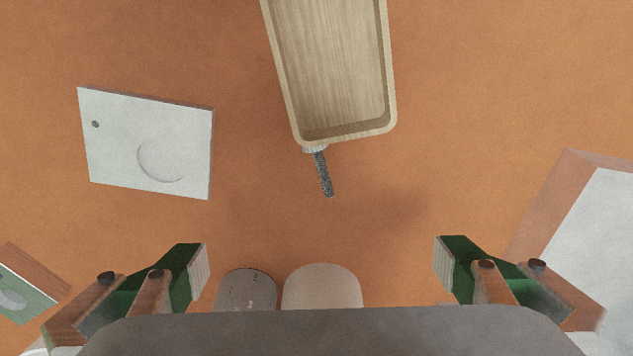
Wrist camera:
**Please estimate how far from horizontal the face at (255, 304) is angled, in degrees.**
90

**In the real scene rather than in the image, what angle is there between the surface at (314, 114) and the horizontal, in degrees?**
0

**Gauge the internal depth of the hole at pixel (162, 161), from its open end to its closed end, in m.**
0.004

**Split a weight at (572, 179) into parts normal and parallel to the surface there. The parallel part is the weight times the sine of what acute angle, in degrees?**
90

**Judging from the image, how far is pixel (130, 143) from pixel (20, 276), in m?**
0.163

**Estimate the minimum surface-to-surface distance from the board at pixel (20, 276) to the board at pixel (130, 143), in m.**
0.111

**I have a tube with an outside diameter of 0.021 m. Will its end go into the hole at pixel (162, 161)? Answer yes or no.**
Yes.

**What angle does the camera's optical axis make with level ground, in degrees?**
62

